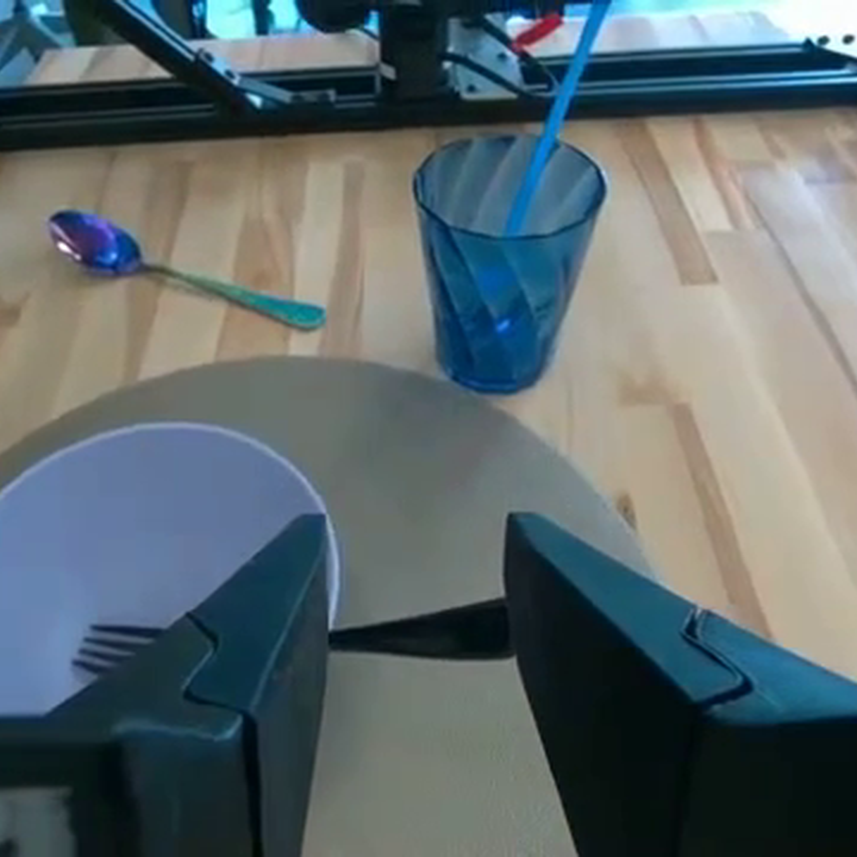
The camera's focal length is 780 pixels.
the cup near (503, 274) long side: 130 mm
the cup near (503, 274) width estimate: 72 mm
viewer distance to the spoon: 508 mm
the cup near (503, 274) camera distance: 355 mm
